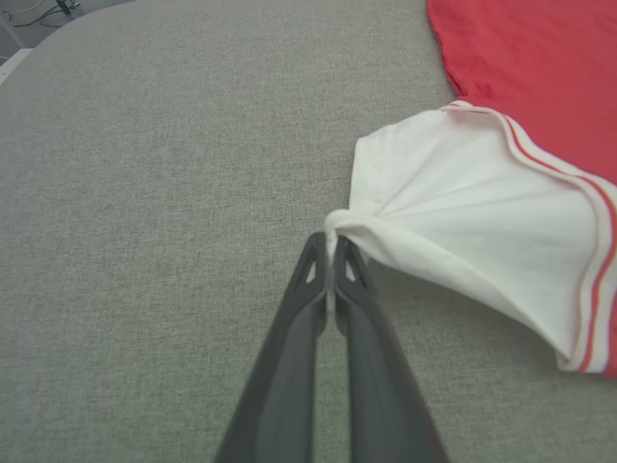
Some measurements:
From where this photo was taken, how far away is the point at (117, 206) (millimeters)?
~169 millimeters
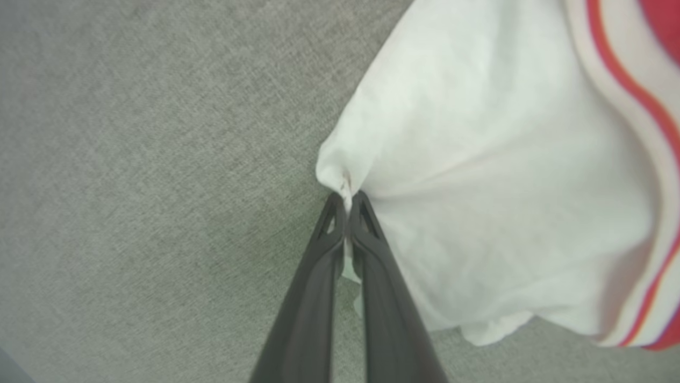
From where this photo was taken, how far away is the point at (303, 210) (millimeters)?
~94 millimeters
